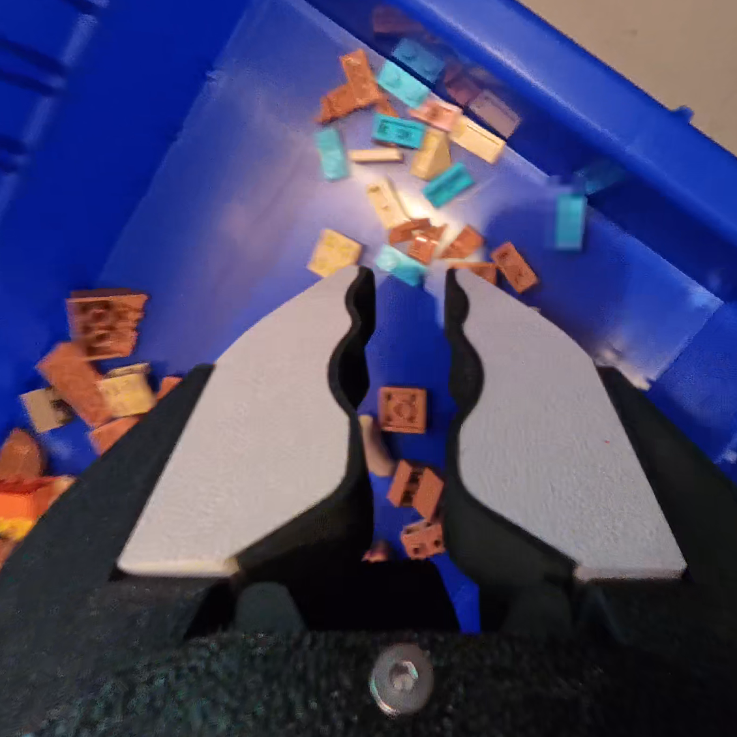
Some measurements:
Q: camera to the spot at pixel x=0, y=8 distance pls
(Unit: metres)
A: 0.117 metres
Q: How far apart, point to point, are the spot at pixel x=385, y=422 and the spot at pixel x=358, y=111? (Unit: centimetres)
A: 10.7 centimetres
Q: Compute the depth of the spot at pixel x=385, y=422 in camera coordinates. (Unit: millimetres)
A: 190 millimetres
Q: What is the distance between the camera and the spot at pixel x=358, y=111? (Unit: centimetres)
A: 17.0 centimetres
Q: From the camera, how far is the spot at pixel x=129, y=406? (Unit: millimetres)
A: 206 millimetres
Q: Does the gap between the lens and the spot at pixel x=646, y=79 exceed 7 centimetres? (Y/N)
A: Y
